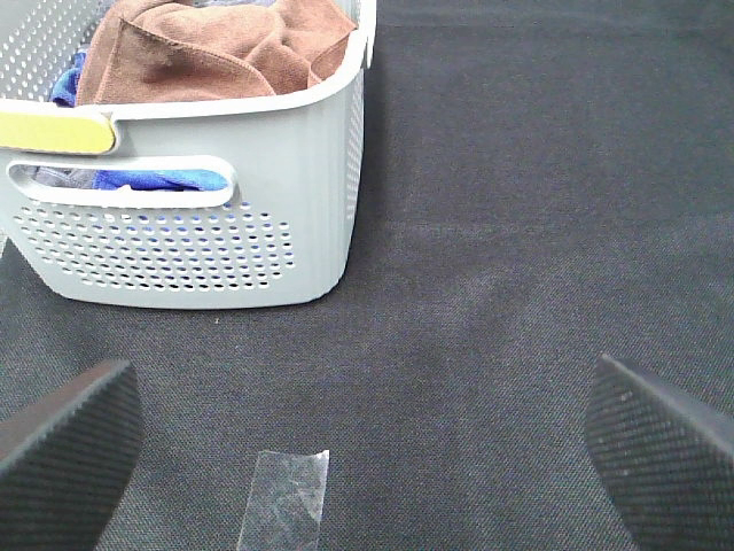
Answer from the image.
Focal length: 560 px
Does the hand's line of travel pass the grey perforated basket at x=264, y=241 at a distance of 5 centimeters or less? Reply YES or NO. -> NO.
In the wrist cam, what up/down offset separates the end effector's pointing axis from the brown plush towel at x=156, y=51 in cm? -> The brown plush towel at x=156, y=51 is 6.0 centimeters up.
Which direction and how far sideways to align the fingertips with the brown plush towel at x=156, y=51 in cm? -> Close to 15.2 centimeters left.
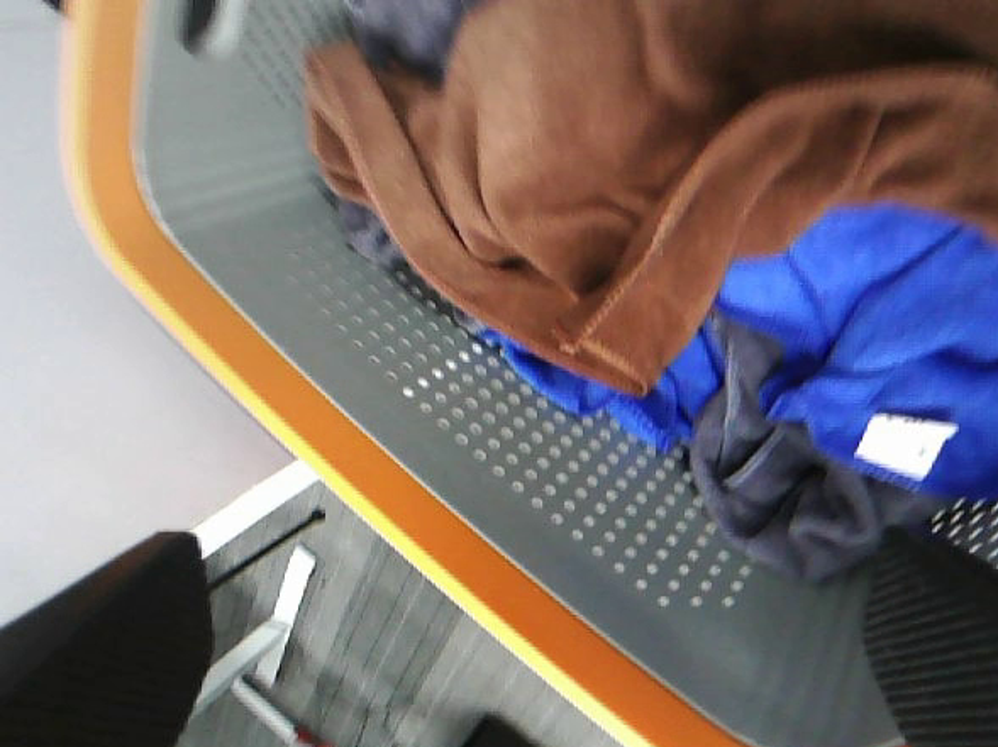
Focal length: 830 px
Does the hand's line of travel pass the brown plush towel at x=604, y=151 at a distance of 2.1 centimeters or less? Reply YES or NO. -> NO.
